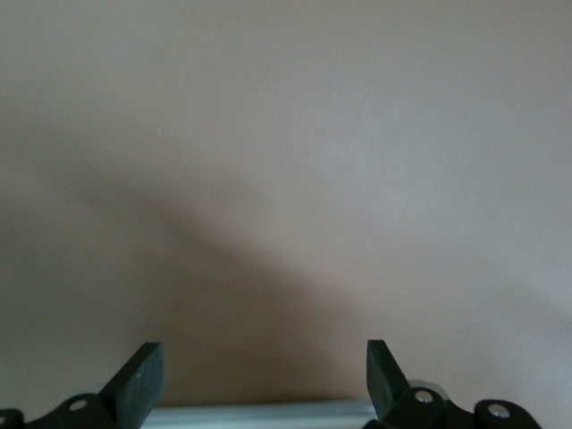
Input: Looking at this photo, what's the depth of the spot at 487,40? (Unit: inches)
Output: The camera is 11 inches from the spot at 487,40.
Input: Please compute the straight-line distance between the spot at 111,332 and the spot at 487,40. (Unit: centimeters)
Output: Approximately 42 centimeters.
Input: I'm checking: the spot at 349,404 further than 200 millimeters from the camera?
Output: yes
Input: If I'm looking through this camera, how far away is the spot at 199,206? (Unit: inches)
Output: 12 inches or so.
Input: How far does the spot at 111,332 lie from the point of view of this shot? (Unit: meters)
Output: 0.31 meters from the camera.
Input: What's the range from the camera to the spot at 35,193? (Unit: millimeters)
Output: The camera is 282 millimeters from the spot at 35,193.
